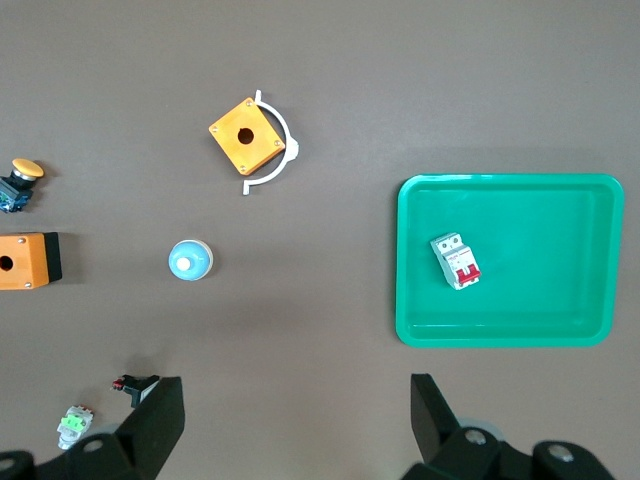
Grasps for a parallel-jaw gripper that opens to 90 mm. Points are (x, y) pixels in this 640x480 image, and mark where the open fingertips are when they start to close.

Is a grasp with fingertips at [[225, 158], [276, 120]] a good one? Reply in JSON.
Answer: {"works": true}

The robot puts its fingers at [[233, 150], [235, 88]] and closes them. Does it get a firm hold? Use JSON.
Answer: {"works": false, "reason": "finger_hits_object"}

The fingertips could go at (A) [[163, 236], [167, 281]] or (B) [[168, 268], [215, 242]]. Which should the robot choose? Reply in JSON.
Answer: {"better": "B", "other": "misses"}

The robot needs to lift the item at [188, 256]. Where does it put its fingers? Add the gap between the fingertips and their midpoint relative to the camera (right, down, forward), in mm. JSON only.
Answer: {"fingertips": [[181, 235], [206, 281]], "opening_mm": 79, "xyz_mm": [-197, 26, 594]}

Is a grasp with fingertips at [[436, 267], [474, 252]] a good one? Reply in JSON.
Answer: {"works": true}

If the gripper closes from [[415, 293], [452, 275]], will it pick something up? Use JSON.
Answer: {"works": false, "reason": "finger_hits_object"}

